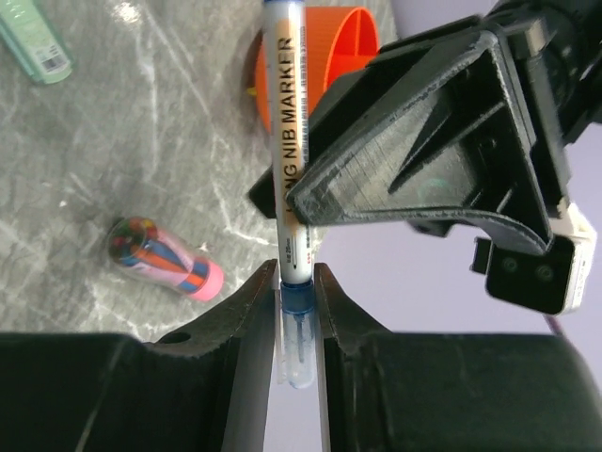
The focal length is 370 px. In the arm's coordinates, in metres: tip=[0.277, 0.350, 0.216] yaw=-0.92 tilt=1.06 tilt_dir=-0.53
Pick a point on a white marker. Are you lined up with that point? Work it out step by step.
White marker: pixel (285, 113)
Spot straight below the gripper: (36, 169)
Offset right in the image ≈ -0.012 m (as if seen from straight overhead; perspective puts the point's pixel right of the landing spot)
Offset up in the image ≈ 0.065 m
Image right, in the arm's axes = (cos(yaw), sin(yaw)) = (cos(-0.92), sin(-0.92)) = (0.606, -0.796)
Image up, in the arm's axes = (-sin(yaw), cos(yaw)) = (0.796, 0.606)
Move = offset right × image right + offset up × image up = -0.012 × (0.606, -0.796) + 0.065 × (0.796, 0.606) = (0.044, 0.049) m
New position = tip + move = (0.277, 0.350) + (0.044, 0.049) = (0.321, 0.399) m
Length of the move = √(0.044² + 0.049²) = 0.066 m
Lined up (within 0.02 m)? 0.066 ≥ 0.02, so no
